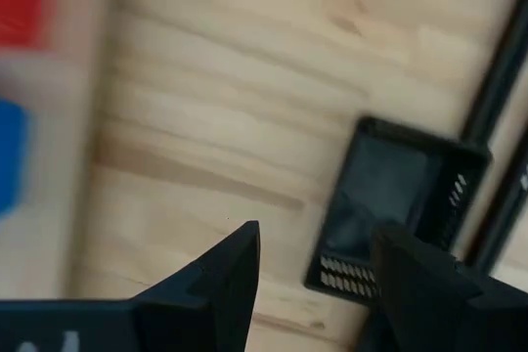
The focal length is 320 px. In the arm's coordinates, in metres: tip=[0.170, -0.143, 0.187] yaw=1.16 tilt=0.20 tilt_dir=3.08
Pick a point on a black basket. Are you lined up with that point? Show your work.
Black basket: at (431, 167)
Where the gripper would land: (313, 164)
Gap right in the picture ≈ 0.111 m
Gap up in the picture ≈ -0.002 m
Picture right, in the arm's axes = (cos(yaw), sin(yaw)) = (cos(1.16), sin(1.16)) = (0.399, 0.917)
Picture up, in the arm's axes = (-sin(yaw), cos(yaw)) = (-0.917, 0.399)
Move = gap right × picture right + gap up × picture up = 0.111 × (0.399, 0.917) + (-0.002) × (-0.917, 0.399) = (0.046, 0.101) m
Target = tip + move = (0.170, -0.143) + (0.046, 0.101) = (0.216, -0.042) m
Distance to move = √(0.046² + 0.101²) = 0.111 m
Lined up (within 0.02 m)? 0.111 ≥ 0.02, so no
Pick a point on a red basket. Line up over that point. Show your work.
Red basket: at (10, 18)
Where the gripper would land: (313, 164)
Gap right in the picture ≈ -0.208 m
Gap up in the picture ≈ 0.108 m
Picture right, in the arm's axes = (cos(yaw), sin(yaw)) = (cos(1.16), sin(1.16)) = (0.399, 0.917)
Picture up, in the arm's axes = (-sin(yaw), cos(yaw)) = (-0.917, 0.399)
Move = gap right × picture right + gap up × picture up = -0.208 × (0.399, 0.917) + 0.108 × (-0.917, 0.399) = (-0.182, -0.148) m
Target = tip + move = (0.170, -0.143) + (-0.182, -0.148) = (-0.012, -0.291) m
Distance to move = √((-0.182)² + (-0.148)²) = 0.235 m
Already lined up (within 0.02 m)? 0.235 ≥ 0.02, so no
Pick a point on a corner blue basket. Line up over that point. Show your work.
Corner blue basket: at (3, 121)
Where the gripper would land: (313, 164)
Gap right in the picture ≈ -0.230 m
Gap up in the picture ≈ 0.038 m
Picture right, in the arm's axes = (cos(yaw), sin(yaw)) = (cos(1.16), sin(1.16)) = (0.399, 0.917)
Picture up, in the arm's axes = (-sin(yaw), cos(yaw)) = (-0.917, 0.399)
Move = gap right × picture right + gap up × picture up = -0.230 × (0.399, 0.917) + 0.038 × (-0.917, 0.399) = (-0.127, -0.196) m
Target = tip + move = (0.170, -0.143) + (-0.127, -0.196) = (0.043, -0.339) m
Distance to move = √((-0.127)² + (-0.196)²) = 0.234 m
Already lined up (within 0.02 m)? 0.234 ≥ 0.02, so no
